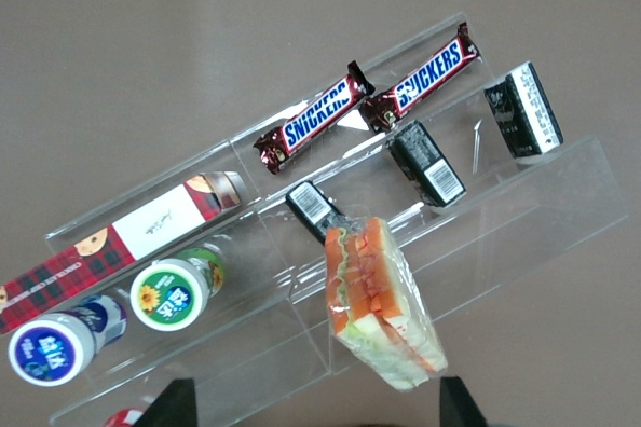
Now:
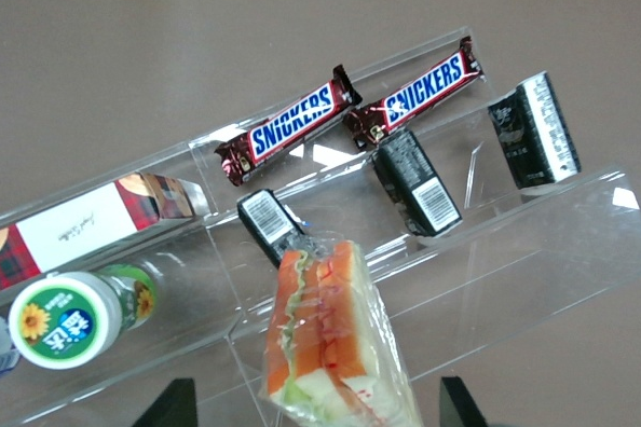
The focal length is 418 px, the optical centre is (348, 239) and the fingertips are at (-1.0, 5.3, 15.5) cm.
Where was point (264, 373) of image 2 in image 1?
[329, 320]
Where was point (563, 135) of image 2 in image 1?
[547, 114]
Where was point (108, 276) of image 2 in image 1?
[189, 259]
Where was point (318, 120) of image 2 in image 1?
[339, 111]
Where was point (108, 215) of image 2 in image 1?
[181, 210]
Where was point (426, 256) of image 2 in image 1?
[440, 222]
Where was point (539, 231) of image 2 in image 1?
[529, 195]
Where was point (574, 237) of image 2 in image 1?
[559, 198]
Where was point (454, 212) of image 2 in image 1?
[459, 186]
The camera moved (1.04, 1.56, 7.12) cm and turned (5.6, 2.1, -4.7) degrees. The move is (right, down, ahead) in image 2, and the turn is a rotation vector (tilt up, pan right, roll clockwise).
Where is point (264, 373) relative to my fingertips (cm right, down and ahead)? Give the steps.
Same point in image 1: (329, 320)
Lens distortion: small
Corrected for the turn = (329, 320) rotated by (-5.6, -2.1, 4.7) degrees = (305, 361)
Parallax in x = 305 − 264 = 41 px
Pixels from centre = 305 − 348 = -43 px
Depth = (focal length × move right − pixels from centre × move ahead) / parallax = (418 × 1.04 − (-43) × 7.12) / 41 = (434.72 − (-306.16)) / 41 = 740.88 / 41 = 18.1 cm
Right of the camera = (x − centre x) × depth / focal length = (264 − 348) × 18.1 / 418 = -3.6 cm
Down from the camera = (y − centre y) × depth / focal length = (373 − 239) × 18.1 / 418 = 5.8 cm
Offset = (right, down, depth) − fingertips = (-3.6, 5.8, 18.1) − (-1.0, 5.3, 15.5) = (-2.6, 0.5, 2.6) cm
Between the fingers? no
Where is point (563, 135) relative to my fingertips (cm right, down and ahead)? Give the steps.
Same point in image 1: (547, 114)
Lens distortion: small
Corrected for the turn = (547, 114) rotated by (-5.6, -2.1, 4.7) degrees = (532, 174)
Parallax in y = 174 − 135 = 39 px
Pixels from centre = 174 − 239 = -65 px
Depth = (focal length × move down − pixels from centre × move ahead) / parallax = (418 × 1.56 − (-65) × 7.12) / 39 = (652.08 − (-462.8)) / 39 = 1114.88 / 39 = 28.6 cm
Right of the camera ≈ 14.9 cm
Down from the camera ≈ -7.2 cm
Offset = (right, down, depth) − fingertips = (14.9, -7.2, 28.6) − (-1.0, 5.3, 15.5) = (15.9, -12.5, 13.1) cm
Between the fingers? no
